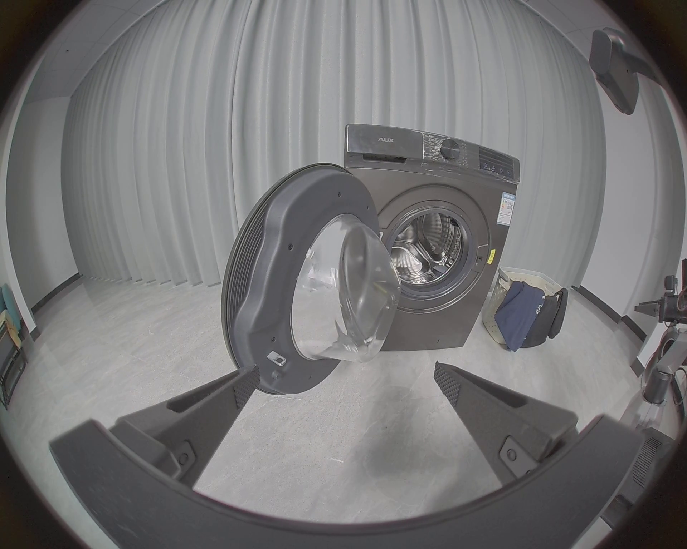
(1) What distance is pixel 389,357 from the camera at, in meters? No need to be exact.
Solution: 0.76
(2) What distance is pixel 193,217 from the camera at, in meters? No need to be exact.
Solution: 0.98
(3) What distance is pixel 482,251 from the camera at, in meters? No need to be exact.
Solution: 0.56
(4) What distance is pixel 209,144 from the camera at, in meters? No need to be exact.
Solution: 0.79
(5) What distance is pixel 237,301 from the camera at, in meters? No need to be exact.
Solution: 0.21
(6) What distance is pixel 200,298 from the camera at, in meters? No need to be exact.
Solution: 1.09
